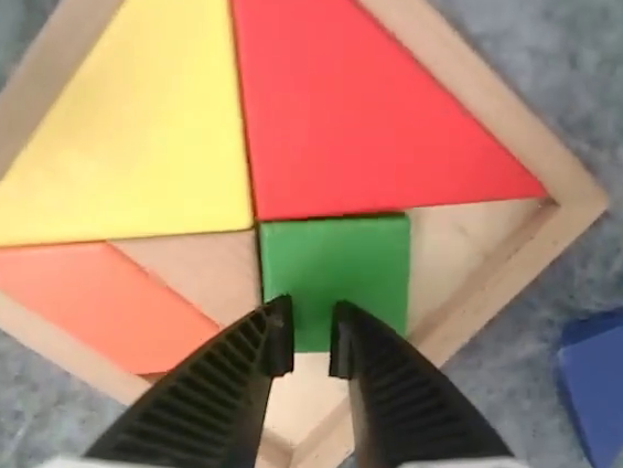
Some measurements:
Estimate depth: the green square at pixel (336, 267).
around 11.9 cm
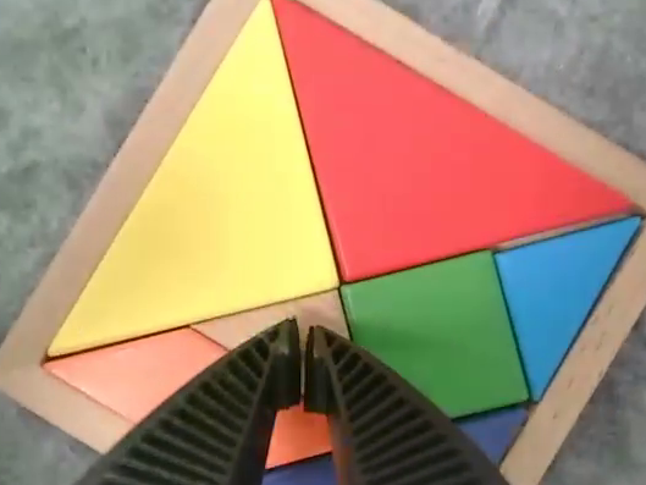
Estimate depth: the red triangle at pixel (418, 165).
around 12.6 cm
